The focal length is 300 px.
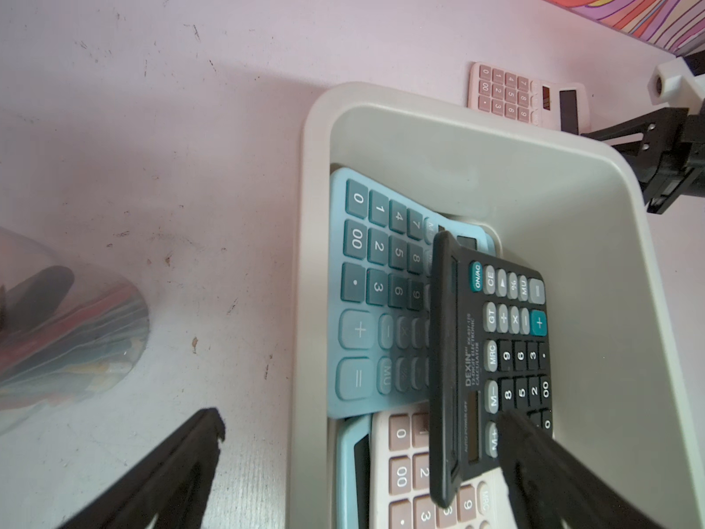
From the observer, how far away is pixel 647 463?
177 millimetres

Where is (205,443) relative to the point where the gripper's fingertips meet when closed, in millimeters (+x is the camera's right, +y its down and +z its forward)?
(-45, 2, -5)

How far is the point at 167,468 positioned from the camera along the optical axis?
73mm

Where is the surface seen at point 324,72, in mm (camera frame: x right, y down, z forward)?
(-29, -184, 301)

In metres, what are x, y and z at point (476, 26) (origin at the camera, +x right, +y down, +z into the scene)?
(0.165, -0.297, 0.388)

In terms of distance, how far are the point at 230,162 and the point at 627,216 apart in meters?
0.29

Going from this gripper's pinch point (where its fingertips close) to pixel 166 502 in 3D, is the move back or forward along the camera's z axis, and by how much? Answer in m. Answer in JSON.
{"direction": "back", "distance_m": 0.022}

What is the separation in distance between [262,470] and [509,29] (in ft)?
1.86

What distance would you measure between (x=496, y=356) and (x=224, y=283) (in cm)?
20.1

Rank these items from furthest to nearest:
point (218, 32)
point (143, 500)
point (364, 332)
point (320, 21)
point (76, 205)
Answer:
point (320, 21) → point (218, 32) → point (76, 205) → point (364, 332) → point (143, 500)

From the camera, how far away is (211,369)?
222mm

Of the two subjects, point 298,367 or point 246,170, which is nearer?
point 298,367

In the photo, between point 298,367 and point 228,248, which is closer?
point 298,367

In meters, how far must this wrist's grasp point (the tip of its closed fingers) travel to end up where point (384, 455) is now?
0.10

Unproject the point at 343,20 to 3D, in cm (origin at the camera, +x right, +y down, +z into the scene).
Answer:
(-1.0, -25.2, 32.2)

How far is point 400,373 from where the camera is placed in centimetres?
16.2

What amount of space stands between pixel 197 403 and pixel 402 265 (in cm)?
17.4

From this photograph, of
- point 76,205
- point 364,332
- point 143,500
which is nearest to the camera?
point 143,500

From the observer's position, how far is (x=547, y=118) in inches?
13.99

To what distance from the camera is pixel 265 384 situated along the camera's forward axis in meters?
0.23

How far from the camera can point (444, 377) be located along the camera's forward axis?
14.5 cm

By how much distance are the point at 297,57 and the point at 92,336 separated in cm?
27.9

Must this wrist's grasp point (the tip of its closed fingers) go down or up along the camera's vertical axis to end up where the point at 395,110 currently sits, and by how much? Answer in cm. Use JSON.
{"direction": "up", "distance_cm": 11.6}

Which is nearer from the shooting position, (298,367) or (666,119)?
(298,367)

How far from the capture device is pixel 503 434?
0.09 metres

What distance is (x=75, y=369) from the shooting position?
15.8cm

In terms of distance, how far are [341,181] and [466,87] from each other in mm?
301
